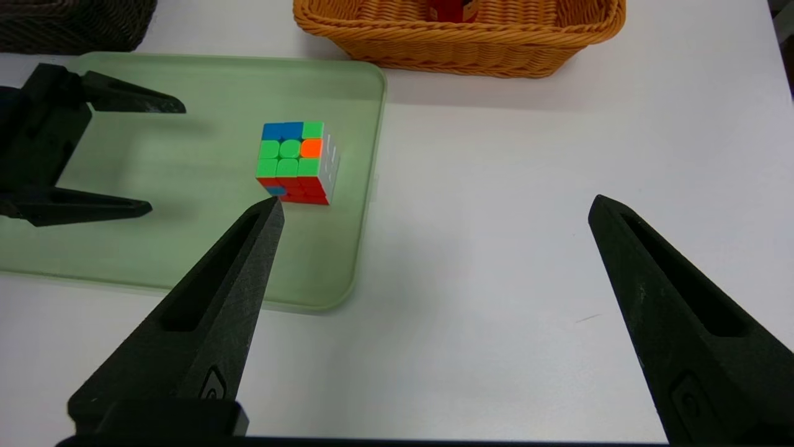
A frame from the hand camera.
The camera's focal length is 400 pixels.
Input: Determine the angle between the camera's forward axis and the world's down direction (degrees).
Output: 22
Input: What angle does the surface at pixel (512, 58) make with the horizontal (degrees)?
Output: 68
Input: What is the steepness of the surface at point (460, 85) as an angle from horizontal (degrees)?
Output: 0
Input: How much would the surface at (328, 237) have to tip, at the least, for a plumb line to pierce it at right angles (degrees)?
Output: 0
